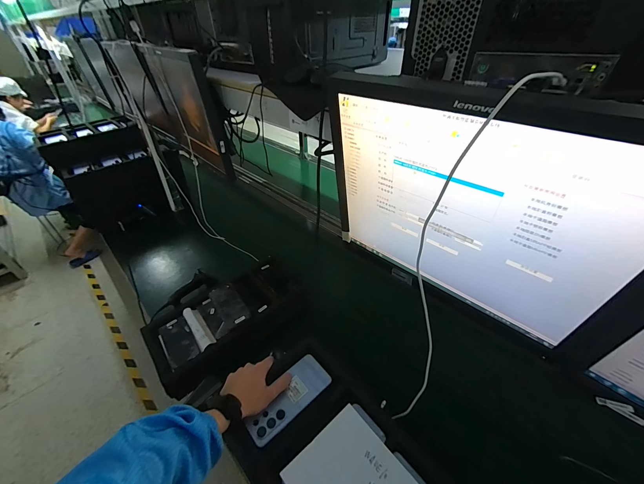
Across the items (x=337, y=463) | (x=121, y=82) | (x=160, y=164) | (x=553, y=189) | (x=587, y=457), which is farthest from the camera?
(x=160, y=164)

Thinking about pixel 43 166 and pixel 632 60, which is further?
pixel 43 166

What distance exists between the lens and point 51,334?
1.695 m

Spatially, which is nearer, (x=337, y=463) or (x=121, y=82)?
(x=337, y=463)

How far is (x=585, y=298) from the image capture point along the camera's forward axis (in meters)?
0.294

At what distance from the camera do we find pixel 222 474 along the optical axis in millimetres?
1084

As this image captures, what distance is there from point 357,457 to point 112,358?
5.693 ft

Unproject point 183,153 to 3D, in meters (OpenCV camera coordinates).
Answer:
(-0.508, -0.325, 1.002)

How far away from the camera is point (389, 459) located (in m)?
0.423

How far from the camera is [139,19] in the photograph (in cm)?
95.2

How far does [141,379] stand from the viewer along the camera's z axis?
1.430 m

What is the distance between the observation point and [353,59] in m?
0.726

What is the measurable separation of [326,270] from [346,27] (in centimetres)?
70.2

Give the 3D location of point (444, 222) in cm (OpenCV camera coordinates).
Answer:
(16.2, -2.5, 35.8)

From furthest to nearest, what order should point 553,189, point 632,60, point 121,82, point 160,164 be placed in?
point 160,164
point 121,82
point 632,60
point 553,189

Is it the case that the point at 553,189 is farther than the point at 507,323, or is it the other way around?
the point at 507,323

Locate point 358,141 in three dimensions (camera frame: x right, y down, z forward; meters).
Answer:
(0.050, -0.139, 0.378)

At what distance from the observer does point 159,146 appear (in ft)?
4.371

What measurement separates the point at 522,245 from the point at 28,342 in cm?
245.6

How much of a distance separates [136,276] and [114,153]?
76.0cm

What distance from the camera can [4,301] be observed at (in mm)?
1899

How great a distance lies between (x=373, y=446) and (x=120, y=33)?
1.591 meters

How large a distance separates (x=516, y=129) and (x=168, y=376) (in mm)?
867
